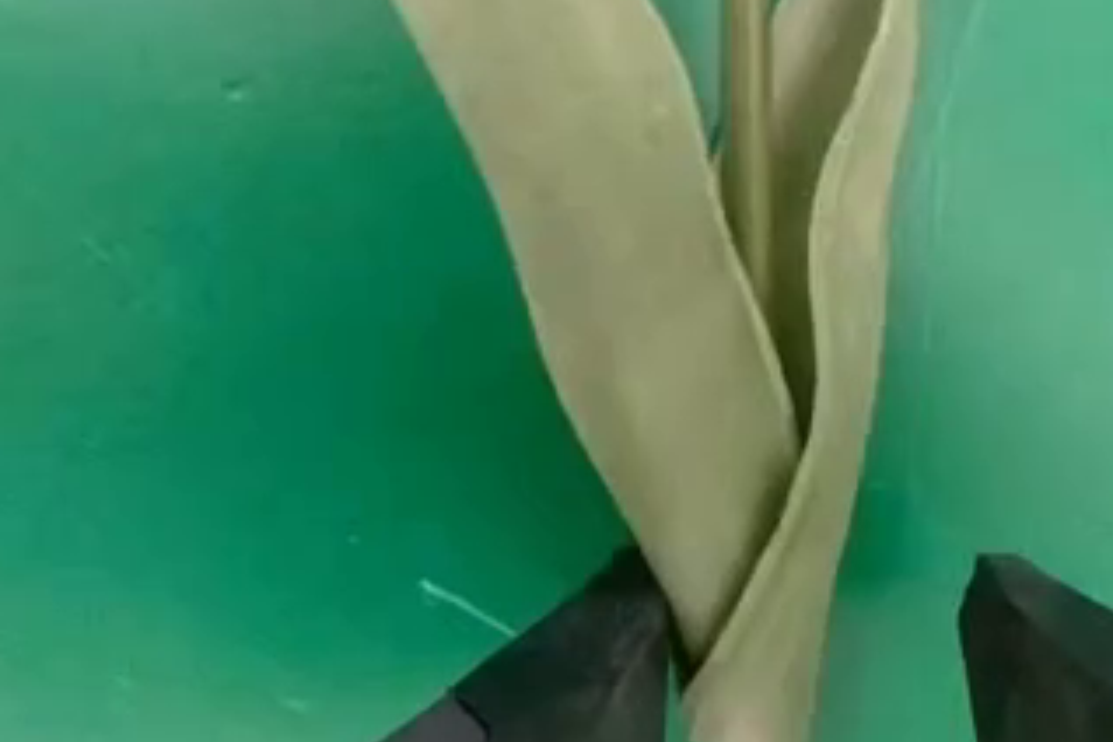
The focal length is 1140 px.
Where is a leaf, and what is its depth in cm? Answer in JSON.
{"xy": [523, 8], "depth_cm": 9.1}
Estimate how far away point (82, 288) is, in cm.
9.1
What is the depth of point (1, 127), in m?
0.087
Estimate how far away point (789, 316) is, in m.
0.103
